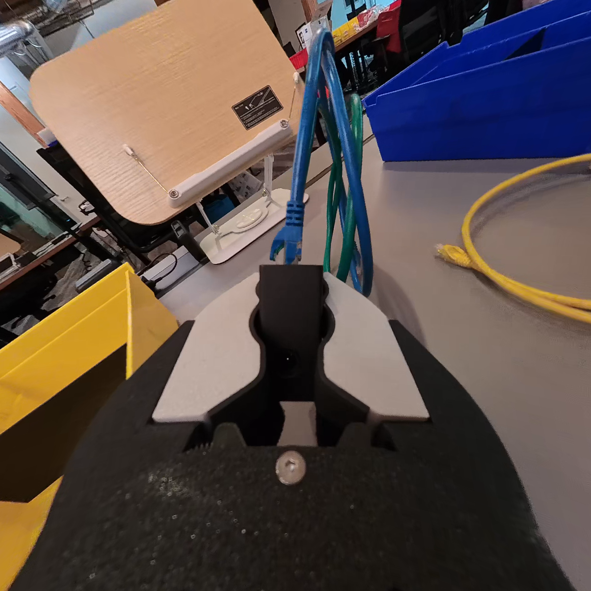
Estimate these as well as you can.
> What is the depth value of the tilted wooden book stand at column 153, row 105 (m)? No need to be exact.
0.35m
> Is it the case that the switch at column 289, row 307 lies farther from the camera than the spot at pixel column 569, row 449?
No
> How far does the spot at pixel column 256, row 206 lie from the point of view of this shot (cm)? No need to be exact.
56cm
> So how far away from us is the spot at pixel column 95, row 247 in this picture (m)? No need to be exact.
2.04m
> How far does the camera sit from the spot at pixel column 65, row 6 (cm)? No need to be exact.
349cm
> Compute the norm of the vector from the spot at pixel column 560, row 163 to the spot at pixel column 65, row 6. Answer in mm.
6188mm
